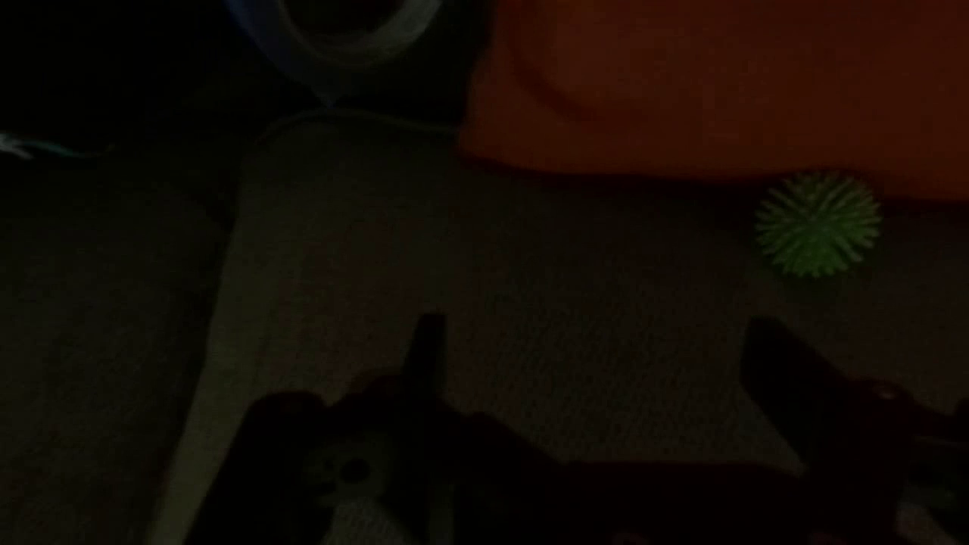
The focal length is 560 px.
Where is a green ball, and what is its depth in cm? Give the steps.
Position in the image: (819, 218)
Endpoints: (818, 172), (818, 277)
Apparent size = 277 - 172 = 105 px
Real size: about 3.6 cm
Distance = focal length * real size / apparent size = 560 * 3.6 / 105 = 19.2 cm
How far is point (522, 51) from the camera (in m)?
0.19
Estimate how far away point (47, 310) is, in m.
0.24
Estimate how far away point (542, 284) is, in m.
0.21
